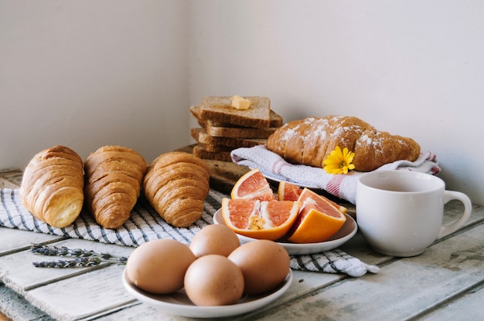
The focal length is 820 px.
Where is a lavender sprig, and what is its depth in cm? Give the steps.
Location: (76, 253)
Endpoints: (30, 251), (127, 260)
Span in the image = sqrt((127 - 30)^2 + (260 - 251)^2) = 97 px
True span: about 9.0 cm
Depth = focal length * true span / span in the image = 820 * 9.0 / 97 = 76.1 cm
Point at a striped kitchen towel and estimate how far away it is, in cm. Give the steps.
Location: (320, 174)
Endpoints: (233, 162), (437, 173)
Span in the image = sqrt((437 - 233)^2 + (173 - 162)^2) = 204 px
True span: about 22.5 cm
Depth = focal length * true span / span in the image = 820 * 22.5 / 204 = 90.4 cm
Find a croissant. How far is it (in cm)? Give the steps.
Location: (342, 136)
Endpoints: (269, 137), (419, 148)
Span in the image = sqrt((419 - 269)^2 + (148 - 137)^2) = 150 px
True span: about 16.7 cm
Depth = focal length * true span / span in the image = 820 * 16.7 / 150 = 91.3 cm
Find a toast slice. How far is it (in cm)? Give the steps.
Location: (218, 124)
Endpoints: (192, 114), (283, 121)
Span in the image = sqrt((283 - 192)^2 + (121 - 114)^2) = 91 px
True span: about 11.8 cm
Depth = focal length * true span / span in the image = 820 * 11.8 / 91 = 106.3 cm
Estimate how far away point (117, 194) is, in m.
0.834
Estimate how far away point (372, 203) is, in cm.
75.0
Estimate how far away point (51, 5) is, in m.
1.097
